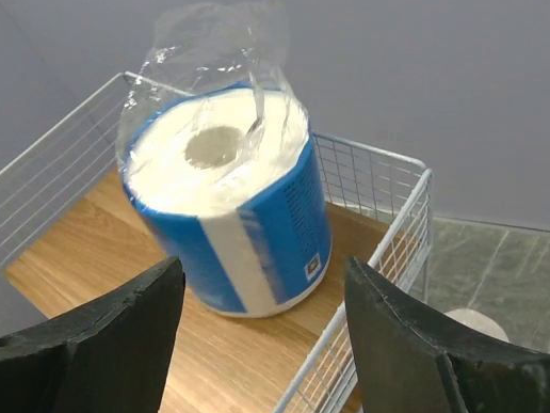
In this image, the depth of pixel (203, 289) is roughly 255 millimeters.
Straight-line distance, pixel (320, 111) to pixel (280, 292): 466 millimeters.
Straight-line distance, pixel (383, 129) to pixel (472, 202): 213 millimeters.
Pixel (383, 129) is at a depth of 656 millimeters.
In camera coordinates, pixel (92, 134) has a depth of 915 millimeters.
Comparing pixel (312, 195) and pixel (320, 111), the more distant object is pixel (320, 111).
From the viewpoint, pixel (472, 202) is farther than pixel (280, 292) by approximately 459 millimeters.
